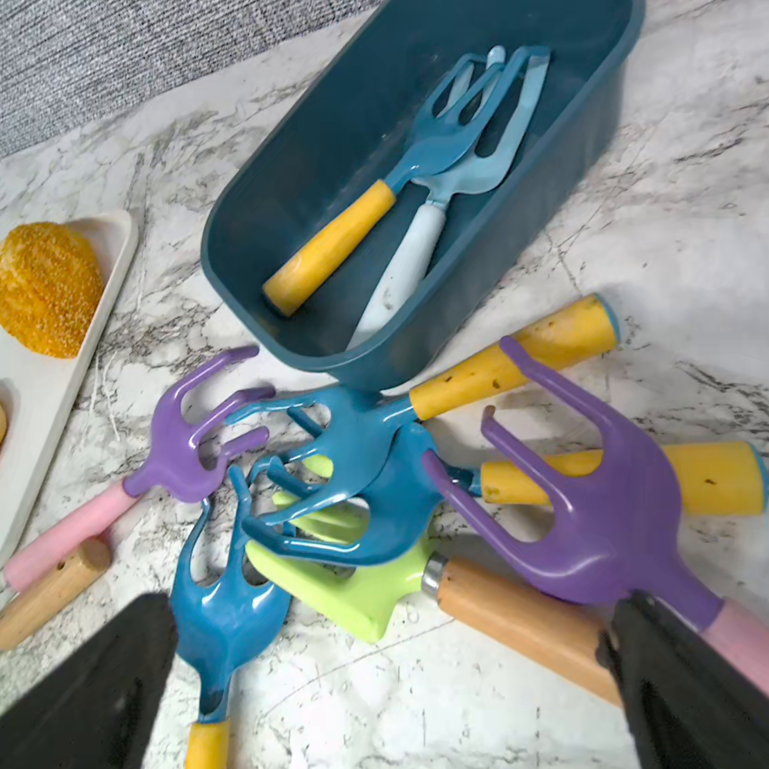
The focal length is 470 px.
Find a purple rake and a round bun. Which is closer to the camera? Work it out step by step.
Purple rake: at (601, 504), depth: about 17.6 cm
Round bun: at (42, 286), depth: about 38.0 cm
Depths: 17.6 < 38.0
Answer: purple rake
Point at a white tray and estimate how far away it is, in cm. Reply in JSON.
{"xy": [32, 386], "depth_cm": 41.7}
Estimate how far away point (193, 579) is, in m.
0.260
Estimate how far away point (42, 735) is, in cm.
6.4
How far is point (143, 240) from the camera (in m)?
0.445
